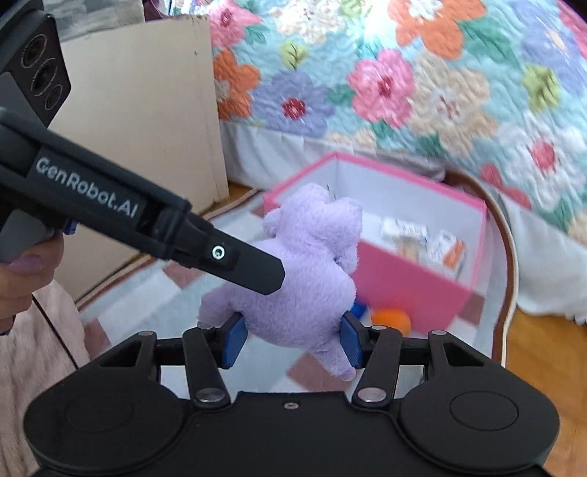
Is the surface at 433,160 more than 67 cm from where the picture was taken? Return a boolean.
False
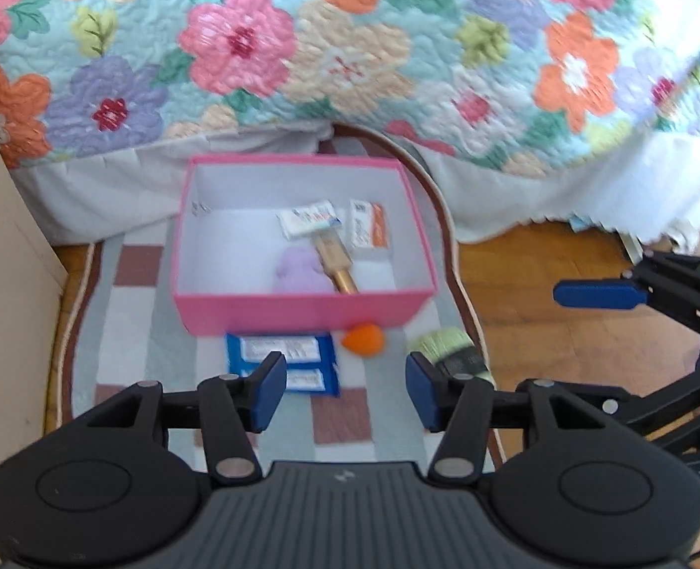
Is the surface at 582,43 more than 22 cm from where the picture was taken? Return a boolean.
True
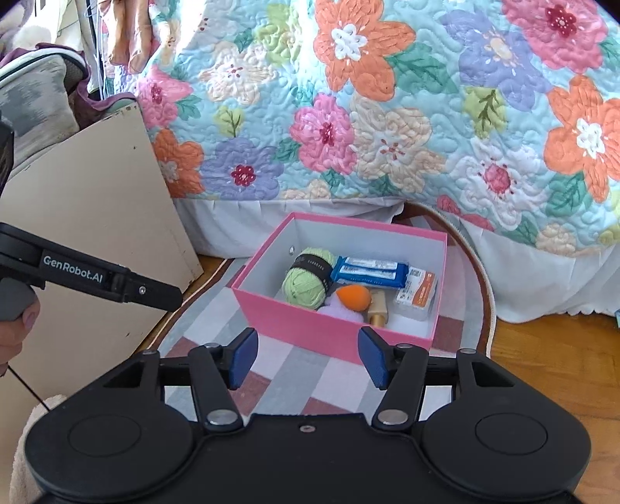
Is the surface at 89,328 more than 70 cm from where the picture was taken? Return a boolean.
False
